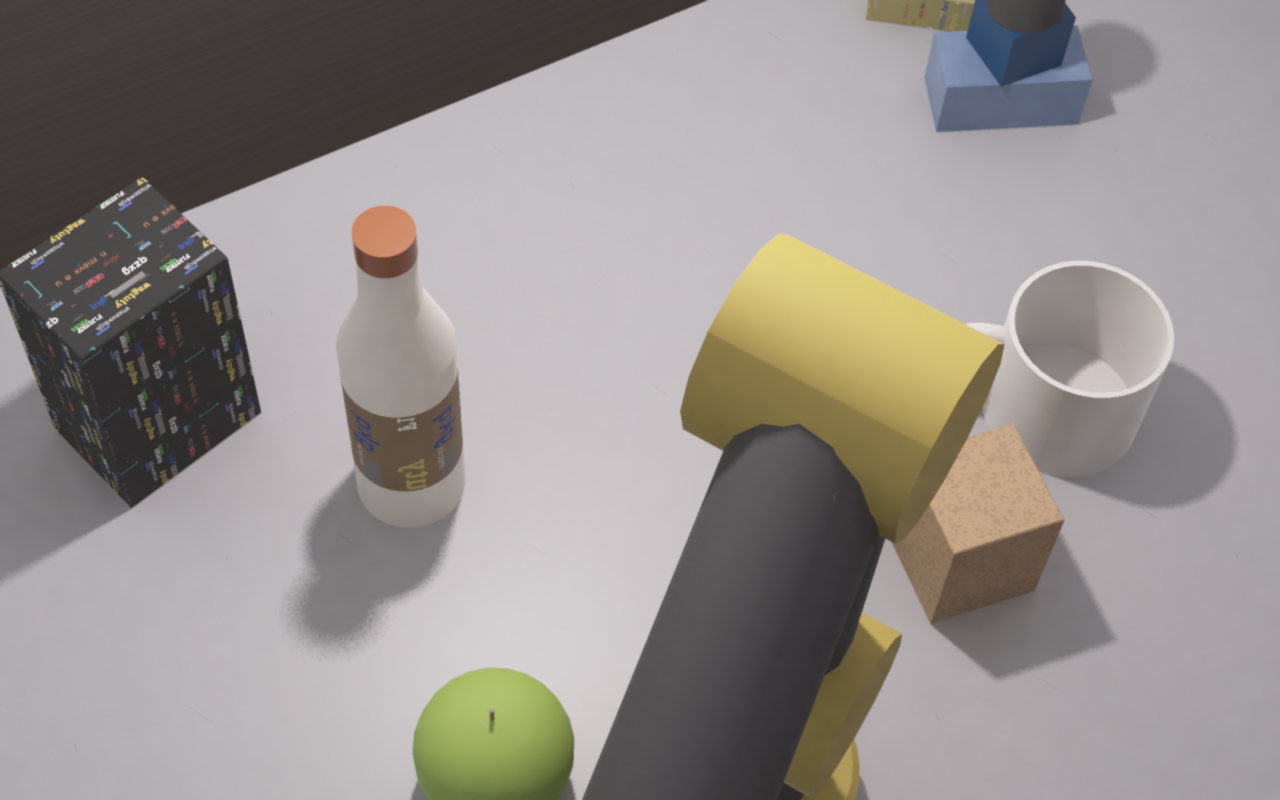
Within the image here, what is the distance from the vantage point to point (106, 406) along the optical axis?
1.08m

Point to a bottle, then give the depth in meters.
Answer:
(400, 379), 1.040 meters

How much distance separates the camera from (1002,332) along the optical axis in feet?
3.79

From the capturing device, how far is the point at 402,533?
116.0 cm

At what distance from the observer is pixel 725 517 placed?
2.487ft

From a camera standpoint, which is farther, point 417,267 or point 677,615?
point 417,267

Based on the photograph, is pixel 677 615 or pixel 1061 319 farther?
pixel 1061 319

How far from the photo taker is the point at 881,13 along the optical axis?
1.36 m

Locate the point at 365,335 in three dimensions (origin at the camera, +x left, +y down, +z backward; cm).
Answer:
(13.3, -3.1, -102.8)

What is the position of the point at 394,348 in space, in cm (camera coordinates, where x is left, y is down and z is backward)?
(11.9, -2.5, -102.8)

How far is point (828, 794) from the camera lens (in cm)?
105.0

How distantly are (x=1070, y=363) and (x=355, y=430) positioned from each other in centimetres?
42.1

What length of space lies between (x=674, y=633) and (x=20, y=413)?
57.5 cm

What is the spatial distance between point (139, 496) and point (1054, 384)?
19.67 inches

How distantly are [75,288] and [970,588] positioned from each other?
1.595 feet

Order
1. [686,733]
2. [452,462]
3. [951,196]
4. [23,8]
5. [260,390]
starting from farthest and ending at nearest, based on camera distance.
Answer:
1. [23,8]
2. [951,196]
3. [260,390]
4. [452,462]
5. [686,733]

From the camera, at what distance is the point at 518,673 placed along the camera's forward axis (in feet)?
3.45

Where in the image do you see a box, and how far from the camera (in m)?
(982, 529), 1.081 m

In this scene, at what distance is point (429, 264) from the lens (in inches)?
49.48
